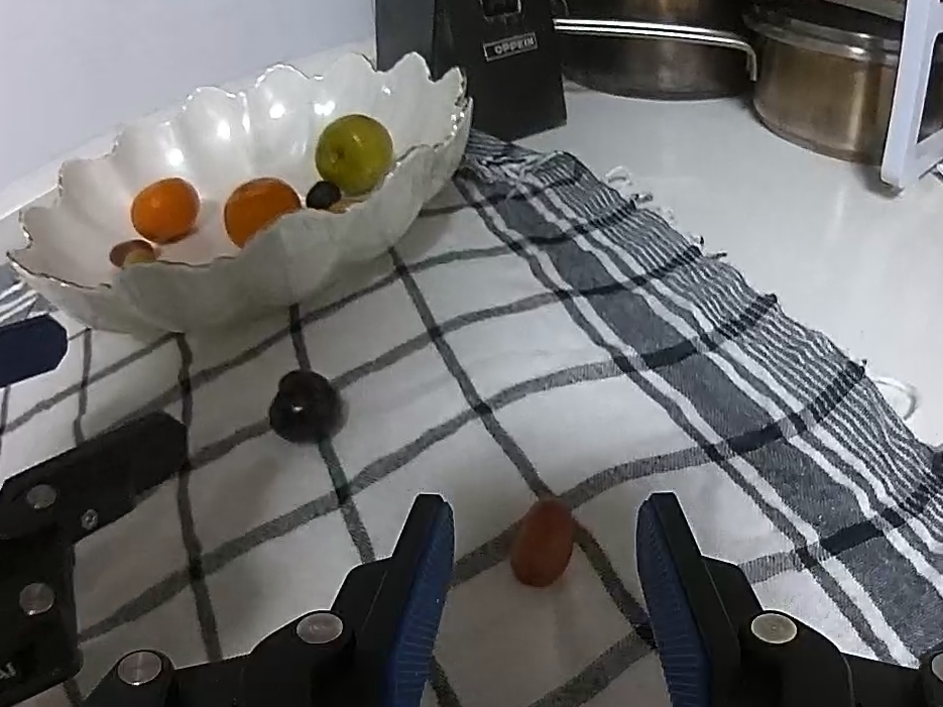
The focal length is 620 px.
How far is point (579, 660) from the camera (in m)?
0.159
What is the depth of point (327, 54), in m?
0.483
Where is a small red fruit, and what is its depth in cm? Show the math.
Pixel: (544, 541)
Endpoints: (514, 531), (573, 553)
Apparent span = sqrt((573 - 514)**2 + (553 - 531)**2) = 63 px
Physical span ~ 1.9 cm
Depth = focal length * physical span / apparent span = 620 * 1.9 / 63 = 18.7 cm
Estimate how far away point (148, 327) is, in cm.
24.6
